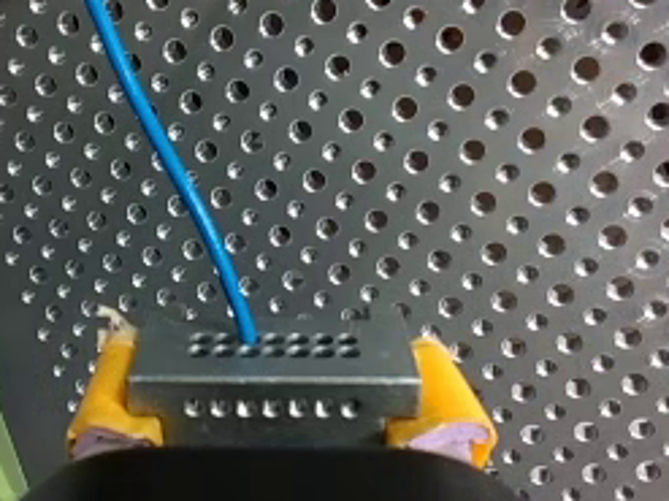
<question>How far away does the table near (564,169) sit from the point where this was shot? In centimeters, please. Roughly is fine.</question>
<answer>The camera is 29 centimeters from the table near (564,169).</answer>
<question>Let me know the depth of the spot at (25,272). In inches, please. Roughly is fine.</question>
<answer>Estimated at 14 inches.</answer>
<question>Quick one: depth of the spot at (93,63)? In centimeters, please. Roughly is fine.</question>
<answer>The spot at (93,63) sits about 31 centimeters away.</answer>
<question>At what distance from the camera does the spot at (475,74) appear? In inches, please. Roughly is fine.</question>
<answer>Around 11 inches.</answer>
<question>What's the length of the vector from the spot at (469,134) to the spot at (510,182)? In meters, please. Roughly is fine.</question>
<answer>It comes to 0.02 meters.</answer>
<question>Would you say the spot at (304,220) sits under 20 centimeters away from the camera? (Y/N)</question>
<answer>N.</answer>
